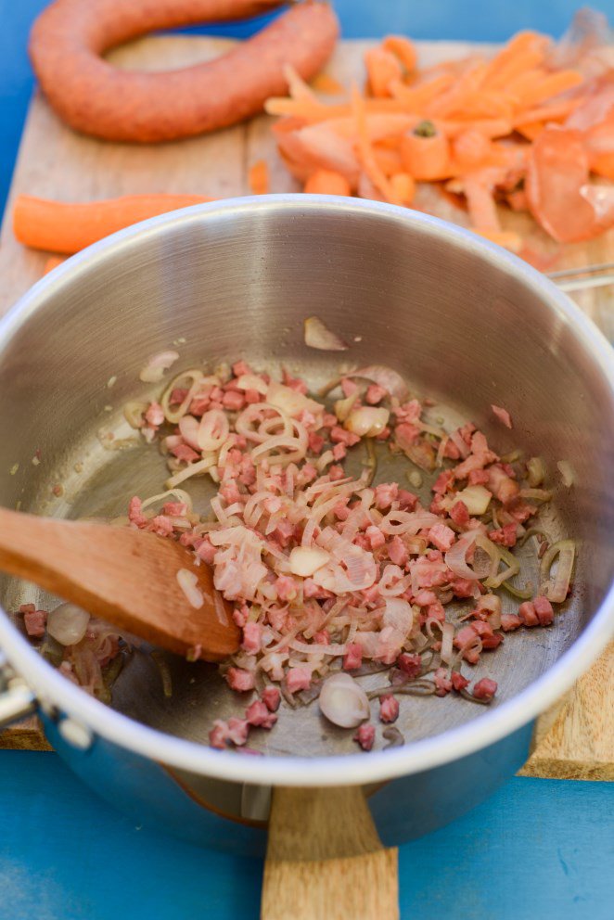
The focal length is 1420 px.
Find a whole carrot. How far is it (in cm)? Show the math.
Pixel: (87, 218)
Edge pixels: (13, 229), (213, 199)
Size in the image = √((213 − 13)² + (229 − 199)²) = 202 px
Physical size ≈ 8.8 cm
Depth = focal length × physical size ÷ size in the image = 1420 × 8.8 ÷ 202 = 61.9 cm
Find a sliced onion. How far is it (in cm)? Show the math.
Pixel: (562, 570)
Edge pixels: (552, 602), (563, 540)
Size in the image = √((563 − 552)² + (602 − 540)²) = 63 px
Physical size ≈ 2.3 cm
Depth = focal length × physical size ÷ size in the image = 1420 × 2.3 ÷ 63 = 51.8 cm
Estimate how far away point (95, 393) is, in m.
0.567
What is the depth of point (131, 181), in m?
0.659
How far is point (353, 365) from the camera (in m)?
0.596
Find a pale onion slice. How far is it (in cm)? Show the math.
Pixel: (343, 701)
Edge pixels: (328, 677), (358, 724)
Size in the image = √((358 − 328)² + (724 − 677)²) = 56 px
Physical size ≈ 1.9 cm
Depth = focal length × physical size ÷ size in the image = 1420 × 1.9 ÷ 56 = 48.2 cm
